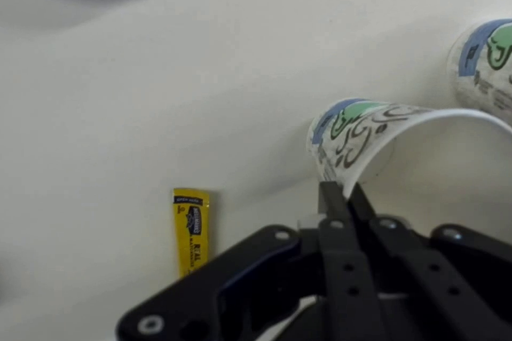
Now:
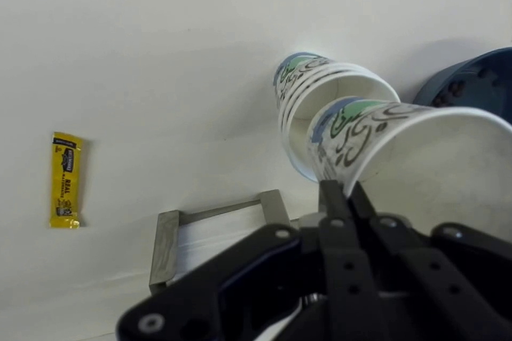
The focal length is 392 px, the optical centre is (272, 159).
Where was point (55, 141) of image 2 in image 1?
[177, 199]
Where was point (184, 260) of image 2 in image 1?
hidden
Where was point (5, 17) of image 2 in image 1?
[99, 53]
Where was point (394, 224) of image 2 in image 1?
on the gripper
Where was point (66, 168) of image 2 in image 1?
[193, 231]
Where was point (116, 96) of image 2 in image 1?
[245, 130]
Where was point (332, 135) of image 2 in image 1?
moved
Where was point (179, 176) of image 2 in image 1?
hidden
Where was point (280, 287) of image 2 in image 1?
on the gripper
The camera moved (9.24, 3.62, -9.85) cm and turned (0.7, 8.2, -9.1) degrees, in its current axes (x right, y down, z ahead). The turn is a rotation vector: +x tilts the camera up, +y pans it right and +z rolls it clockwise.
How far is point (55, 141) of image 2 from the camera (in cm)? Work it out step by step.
Same point in image 1: (177, 199)
Lens distortion: small
With the camera's turn undone = (177, 199) rotated by (-0.7, -8.2, 9.1) degrees = (109, 185)
Shift in x = 109 - 55 = 54 px
Pixels from centre = 109 - 272 = -163 px
Depth = (focal length * move right - pixels from centre * move ahead) / shift = (392 * 9.24 - (-163) * (-9.85)) / 54 = (3622.08 - 1605.55) / 54 = 2016.53 / 54 = 37.3 cm
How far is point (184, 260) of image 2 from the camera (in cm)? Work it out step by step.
Same point in image 1: hidden, so can't triangulate
Estimated depth: about 38.1 cm
